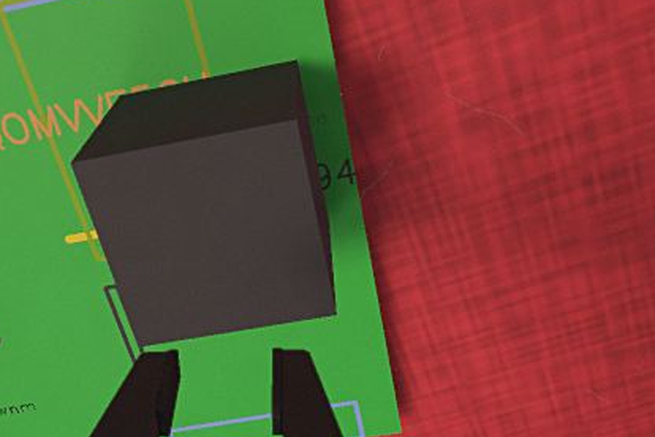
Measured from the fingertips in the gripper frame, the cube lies 1 centimeter to the left, 1 centimeter up and 5 centimeters forward.
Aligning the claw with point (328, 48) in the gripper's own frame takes 2 centimeters to the right and 3 centimeters up.
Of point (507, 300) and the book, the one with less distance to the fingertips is the book.
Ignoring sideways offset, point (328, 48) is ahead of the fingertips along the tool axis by 10 centimeters.
